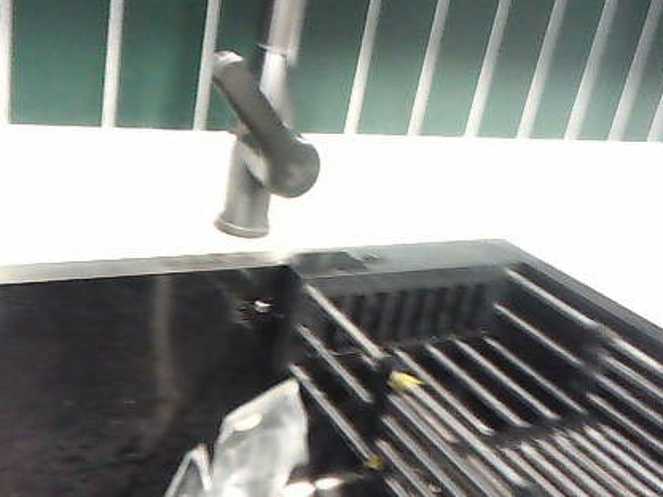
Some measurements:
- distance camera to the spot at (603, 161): 86.5 cm
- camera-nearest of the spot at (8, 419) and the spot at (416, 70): the spot at (8, 419)
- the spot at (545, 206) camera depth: 79.4 cm
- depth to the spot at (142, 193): 57.1 cm
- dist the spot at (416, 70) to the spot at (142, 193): 28.8 cm
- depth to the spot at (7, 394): 43.3 cm
